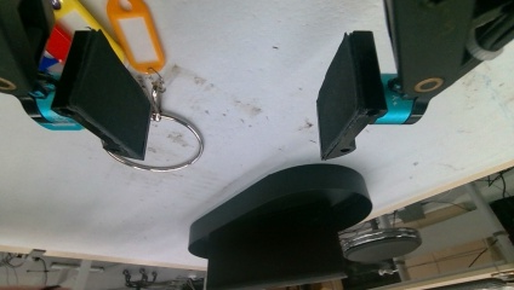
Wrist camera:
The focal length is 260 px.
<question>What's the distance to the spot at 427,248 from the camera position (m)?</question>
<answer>About 1.684 m.</answer>
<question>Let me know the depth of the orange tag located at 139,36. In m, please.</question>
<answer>About 0.153 m.</answer>
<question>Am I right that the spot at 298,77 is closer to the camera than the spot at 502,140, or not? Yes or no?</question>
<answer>Yes.</answer>
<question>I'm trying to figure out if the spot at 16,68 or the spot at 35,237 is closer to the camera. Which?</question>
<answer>The spot at 16,68.</answer>
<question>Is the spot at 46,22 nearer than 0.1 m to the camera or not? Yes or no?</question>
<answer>Yes.</answer>
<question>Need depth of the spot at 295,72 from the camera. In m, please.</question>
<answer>About 0.185 m.</answer>
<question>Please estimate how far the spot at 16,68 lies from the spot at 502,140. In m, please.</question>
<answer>About 0.381 m.</answer>
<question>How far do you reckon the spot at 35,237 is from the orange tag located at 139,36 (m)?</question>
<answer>About 0.420 m.</answer>
